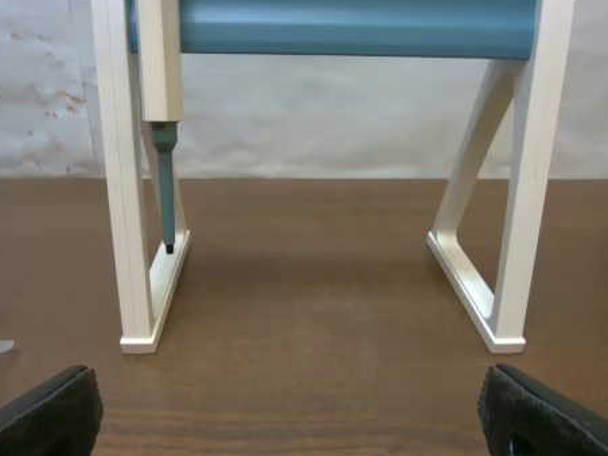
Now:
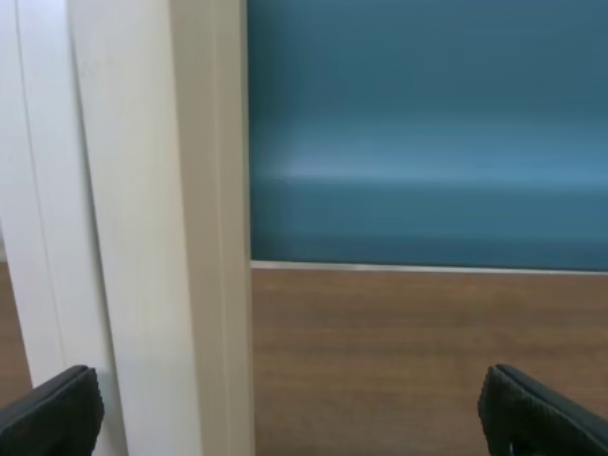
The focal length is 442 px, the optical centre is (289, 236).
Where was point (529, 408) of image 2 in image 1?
on the gripper
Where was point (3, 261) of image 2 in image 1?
[2, 169]
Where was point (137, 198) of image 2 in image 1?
[150, 11]
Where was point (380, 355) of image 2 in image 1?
[280, 212]
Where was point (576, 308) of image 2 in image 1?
[414, 191]
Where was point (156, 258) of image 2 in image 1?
[155, 33]
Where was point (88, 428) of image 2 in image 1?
on the gripper
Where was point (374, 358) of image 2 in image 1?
[277, 214]
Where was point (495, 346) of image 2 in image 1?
[356, 208]
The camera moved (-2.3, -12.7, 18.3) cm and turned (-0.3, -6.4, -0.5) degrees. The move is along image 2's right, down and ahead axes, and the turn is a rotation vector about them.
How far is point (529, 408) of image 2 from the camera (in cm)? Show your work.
In image 1: it moves with the camera, so can't triangulate
Depth by eye ≈ 7.6 cm
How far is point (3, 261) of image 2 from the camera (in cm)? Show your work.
In image 1: (2, 169)
Lens distortion: small
With the camera's turn undone = (2, 169) rotated by (0.3, 6.4, 0.5) degrees = (68, 169)
Disparity in y = 169 - 261 = -92 px
Pixels from centre = 169 - 236 = -67 px
Depth = (focal length * move down - pixels from centre * move ahead) / disparity = (442 * (-12.7) - (-67) * 18.3) / (-92) = (-5613.4 - (-1226.1)) / (-92) = -4387.3 / (-92) = 47.7 cm
